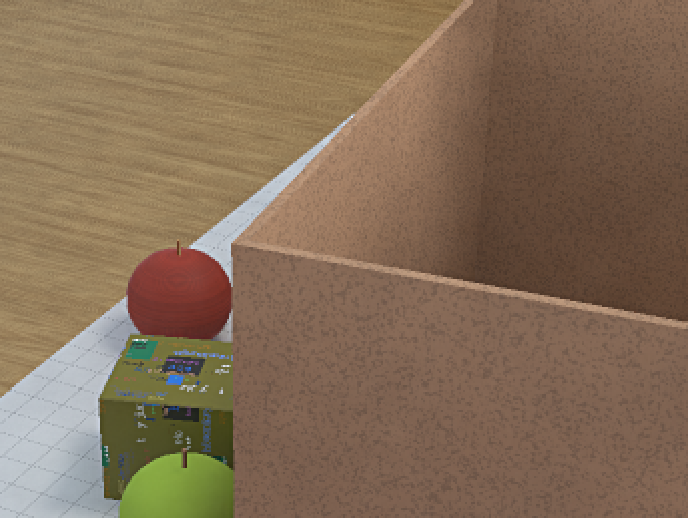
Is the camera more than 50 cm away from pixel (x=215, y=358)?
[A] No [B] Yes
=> B
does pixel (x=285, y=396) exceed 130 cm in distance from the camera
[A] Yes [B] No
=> B
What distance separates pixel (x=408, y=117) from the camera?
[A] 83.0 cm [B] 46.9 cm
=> A
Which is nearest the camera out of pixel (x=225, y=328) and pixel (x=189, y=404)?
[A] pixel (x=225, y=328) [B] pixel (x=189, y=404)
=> B
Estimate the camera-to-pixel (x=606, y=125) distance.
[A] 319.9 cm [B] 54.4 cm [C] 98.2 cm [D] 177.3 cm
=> C
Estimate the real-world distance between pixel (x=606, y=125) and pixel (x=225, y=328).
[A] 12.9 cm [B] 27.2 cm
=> B
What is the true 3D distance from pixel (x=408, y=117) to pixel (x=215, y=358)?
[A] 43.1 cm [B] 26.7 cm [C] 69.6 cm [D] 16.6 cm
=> D
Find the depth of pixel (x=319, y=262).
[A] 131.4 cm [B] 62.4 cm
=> B
